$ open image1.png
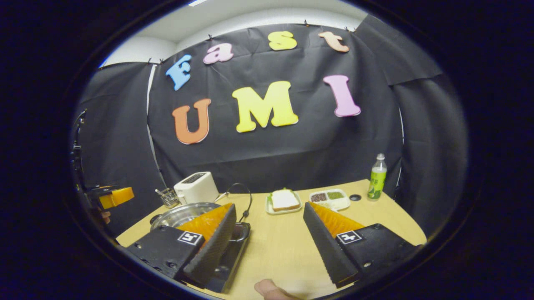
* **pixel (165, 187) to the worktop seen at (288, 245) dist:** 95.1 cm
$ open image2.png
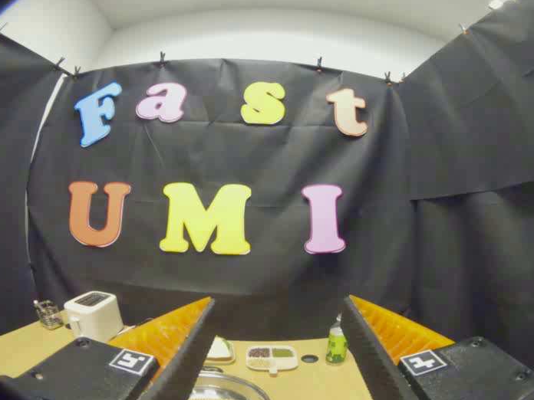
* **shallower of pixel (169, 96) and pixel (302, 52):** pixel (169, 96)
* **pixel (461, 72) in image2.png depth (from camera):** 62.9 cm
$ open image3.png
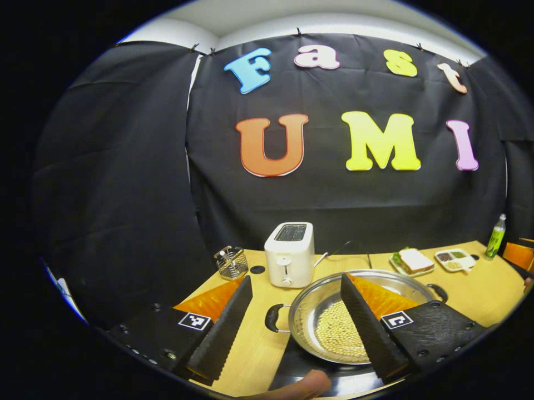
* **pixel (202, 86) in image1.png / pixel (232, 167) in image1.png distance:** 66.6 cm
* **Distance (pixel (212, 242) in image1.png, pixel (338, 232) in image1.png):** 9.4 cm
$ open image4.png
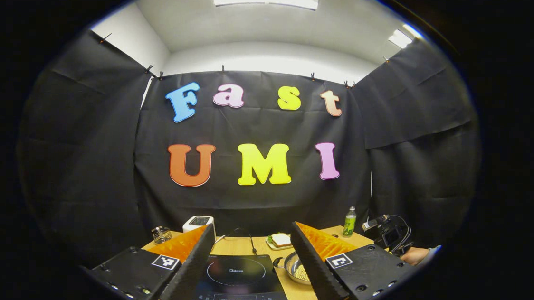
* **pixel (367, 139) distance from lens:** 115.7 cm
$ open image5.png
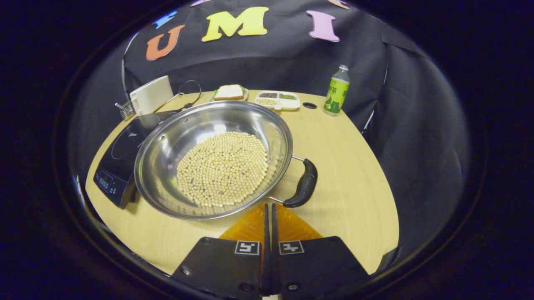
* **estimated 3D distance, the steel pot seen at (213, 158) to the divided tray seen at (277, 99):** 35.1 cm
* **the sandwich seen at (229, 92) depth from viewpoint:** 46.5 cm
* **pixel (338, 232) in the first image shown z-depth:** 7.6 cm
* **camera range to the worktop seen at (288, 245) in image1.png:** 30.1 cm
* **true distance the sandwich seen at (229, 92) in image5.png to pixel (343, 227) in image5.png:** 57.5 cm
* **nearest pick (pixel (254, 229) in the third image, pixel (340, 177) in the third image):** pixel (340, 177) in the third image
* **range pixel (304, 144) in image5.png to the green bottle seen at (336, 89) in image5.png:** 25.1 cm
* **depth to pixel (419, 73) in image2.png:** 94.9 cm
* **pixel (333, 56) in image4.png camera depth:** 188.5 cm
